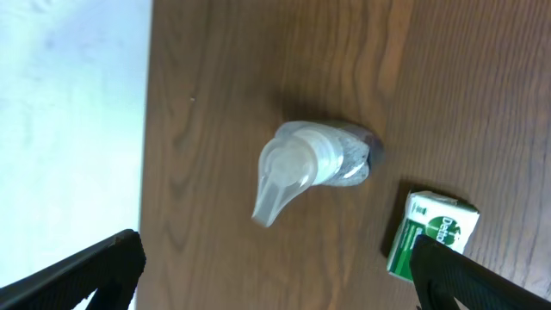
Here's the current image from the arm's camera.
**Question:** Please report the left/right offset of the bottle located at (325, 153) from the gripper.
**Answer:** 0.033m right.

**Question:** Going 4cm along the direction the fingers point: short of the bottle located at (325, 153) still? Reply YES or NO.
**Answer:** YES.

